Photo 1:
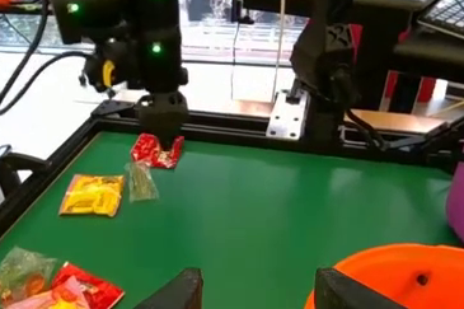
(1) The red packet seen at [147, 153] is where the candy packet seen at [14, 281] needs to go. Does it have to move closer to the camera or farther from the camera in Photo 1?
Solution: Farther
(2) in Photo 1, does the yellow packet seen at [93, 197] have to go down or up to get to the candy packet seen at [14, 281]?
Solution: Down
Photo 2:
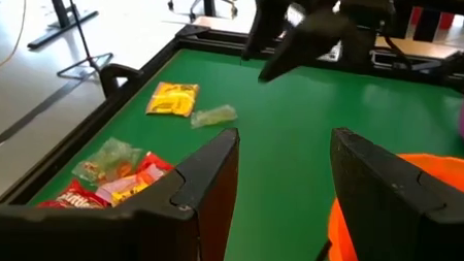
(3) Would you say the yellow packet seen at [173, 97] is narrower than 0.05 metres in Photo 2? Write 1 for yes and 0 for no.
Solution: 0
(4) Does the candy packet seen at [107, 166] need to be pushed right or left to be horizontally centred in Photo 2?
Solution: Right
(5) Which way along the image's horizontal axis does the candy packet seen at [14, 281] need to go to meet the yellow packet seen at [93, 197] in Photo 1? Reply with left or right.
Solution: Right
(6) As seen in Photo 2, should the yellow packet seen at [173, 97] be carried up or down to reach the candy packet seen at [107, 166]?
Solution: Down
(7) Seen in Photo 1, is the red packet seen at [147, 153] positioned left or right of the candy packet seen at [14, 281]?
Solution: Right
